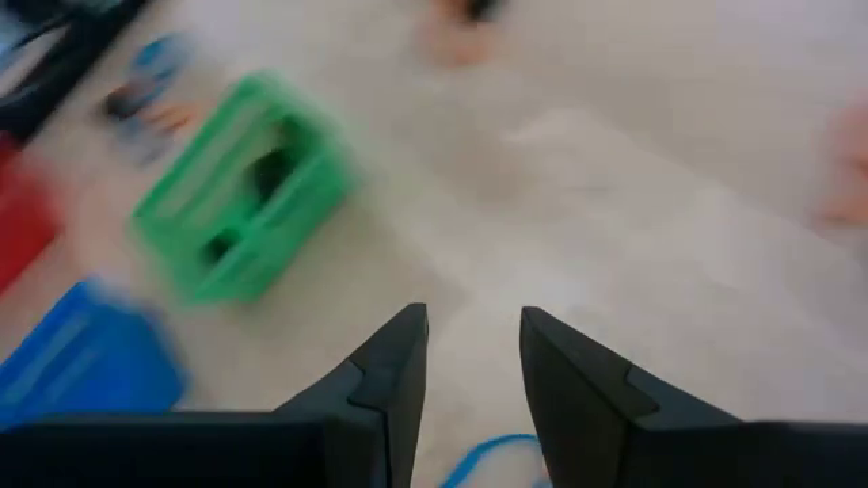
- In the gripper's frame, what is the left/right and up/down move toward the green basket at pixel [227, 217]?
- 0.187 meters to the left, 0.050 meters down
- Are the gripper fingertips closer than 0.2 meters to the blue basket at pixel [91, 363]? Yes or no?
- no
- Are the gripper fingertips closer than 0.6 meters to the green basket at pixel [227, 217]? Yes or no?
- yes
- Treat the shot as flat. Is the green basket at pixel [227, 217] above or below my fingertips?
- above
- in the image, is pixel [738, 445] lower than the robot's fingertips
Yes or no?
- yes
